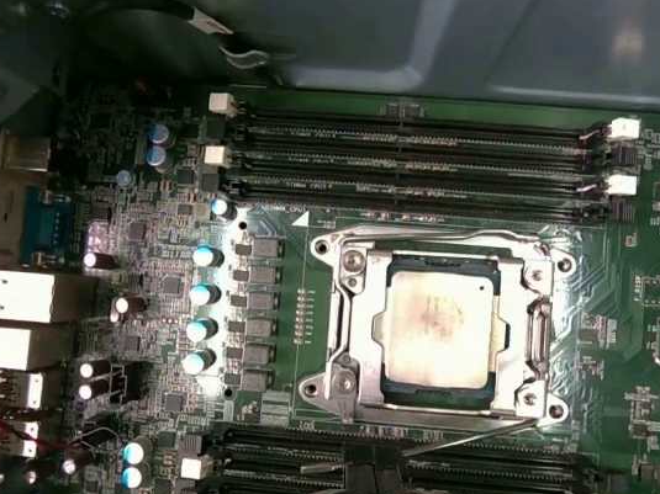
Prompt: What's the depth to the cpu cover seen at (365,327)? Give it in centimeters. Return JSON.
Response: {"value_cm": 18.3}

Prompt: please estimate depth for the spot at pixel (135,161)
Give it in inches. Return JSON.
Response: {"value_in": 7.9}

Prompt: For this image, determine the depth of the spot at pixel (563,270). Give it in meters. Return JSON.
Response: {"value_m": 0.188}

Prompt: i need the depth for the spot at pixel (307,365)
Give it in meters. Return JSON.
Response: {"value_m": 0.190}

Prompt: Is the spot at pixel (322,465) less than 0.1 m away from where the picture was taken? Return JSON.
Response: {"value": false}

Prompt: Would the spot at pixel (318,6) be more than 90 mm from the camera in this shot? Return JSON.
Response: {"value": true}

